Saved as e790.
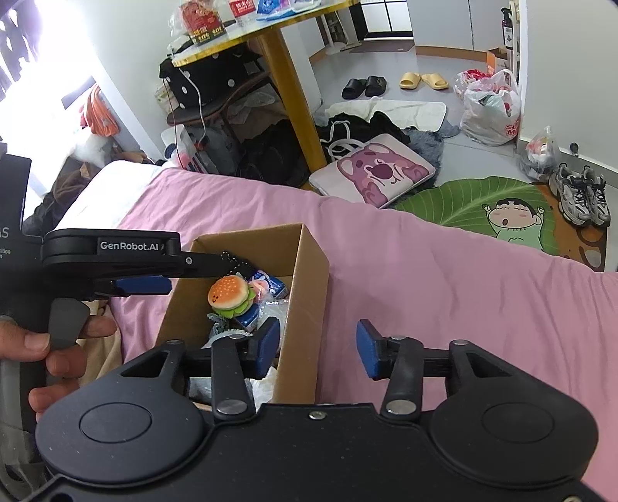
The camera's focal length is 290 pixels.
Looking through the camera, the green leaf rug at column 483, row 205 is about 86 centimetres away.
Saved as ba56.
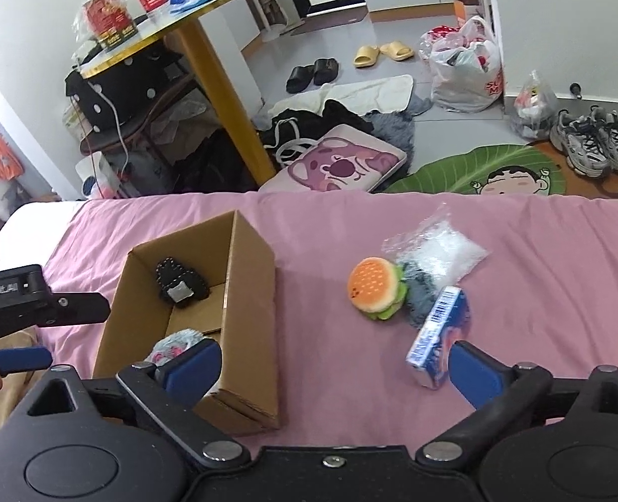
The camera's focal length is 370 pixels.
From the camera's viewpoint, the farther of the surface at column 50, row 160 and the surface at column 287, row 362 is the surface at column 50, row 160.
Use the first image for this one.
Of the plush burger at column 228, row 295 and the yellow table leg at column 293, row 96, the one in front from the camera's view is the plush burger.
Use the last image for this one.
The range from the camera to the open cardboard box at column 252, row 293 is 33 centimetres.
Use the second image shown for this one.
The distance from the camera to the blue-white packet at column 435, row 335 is 25 centimetres.
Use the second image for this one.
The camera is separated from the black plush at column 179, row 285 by 40 centimetres.
